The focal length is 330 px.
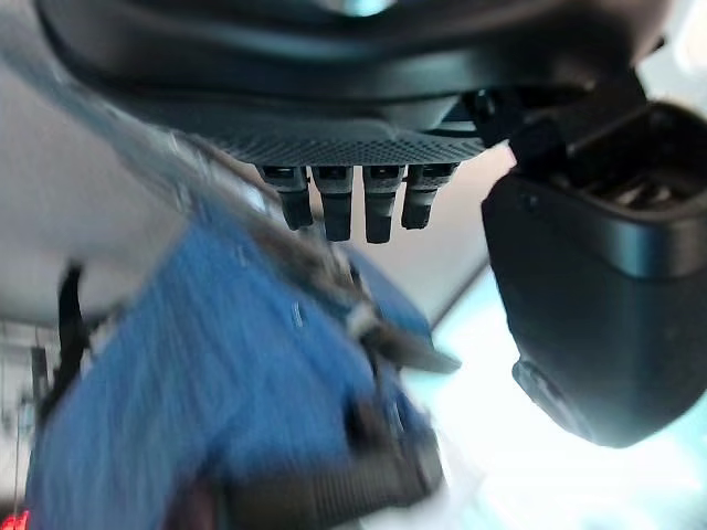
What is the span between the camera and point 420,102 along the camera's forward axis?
53mm

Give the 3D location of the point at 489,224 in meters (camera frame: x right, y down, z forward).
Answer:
(0.024, -0.009, 0.065)

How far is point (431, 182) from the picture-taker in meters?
0.128

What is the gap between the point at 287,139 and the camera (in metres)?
0.068

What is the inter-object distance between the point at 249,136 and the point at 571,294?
0.065 m

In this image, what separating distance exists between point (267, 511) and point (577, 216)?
0.140 metres

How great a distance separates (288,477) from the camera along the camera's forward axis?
5.46 inches

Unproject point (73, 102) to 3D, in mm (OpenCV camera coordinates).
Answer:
(-265, -153, 300)

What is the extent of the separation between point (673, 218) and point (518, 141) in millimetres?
23

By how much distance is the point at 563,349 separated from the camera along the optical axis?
0.062 metres

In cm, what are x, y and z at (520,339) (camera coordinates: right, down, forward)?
(3.3, 1.5, 7.3)

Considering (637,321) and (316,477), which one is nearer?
(637,321)

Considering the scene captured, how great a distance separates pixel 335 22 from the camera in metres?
0.043

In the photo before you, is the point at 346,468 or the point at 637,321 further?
the point at 346,468

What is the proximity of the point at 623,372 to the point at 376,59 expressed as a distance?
0.060 m

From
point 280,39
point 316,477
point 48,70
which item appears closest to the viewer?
point 280,39

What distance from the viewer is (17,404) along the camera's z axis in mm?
535

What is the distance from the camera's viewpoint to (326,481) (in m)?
0.146

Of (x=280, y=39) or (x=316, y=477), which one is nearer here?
(x=280, y=39)

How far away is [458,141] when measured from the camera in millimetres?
67

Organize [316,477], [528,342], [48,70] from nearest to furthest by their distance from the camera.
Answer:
[528,342] → [316,477] → [48,70]
